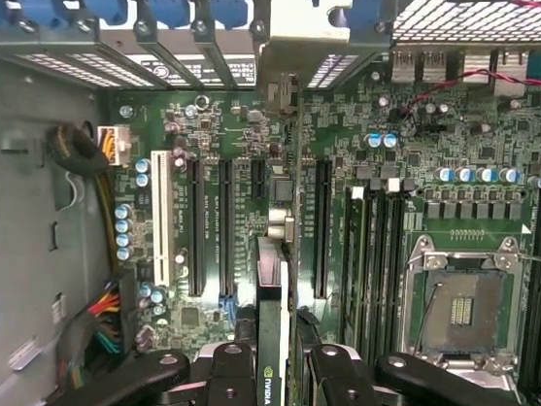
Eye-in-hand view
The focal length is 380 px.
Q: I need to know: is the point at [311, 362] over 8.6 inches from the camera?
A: no
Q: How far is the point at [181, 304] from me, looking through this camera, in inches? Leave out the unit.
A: 10.1
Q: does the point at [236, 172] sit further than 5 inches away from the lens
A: yes
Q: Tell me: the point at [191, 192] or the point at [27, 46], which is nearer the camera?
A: point at [27, 46]
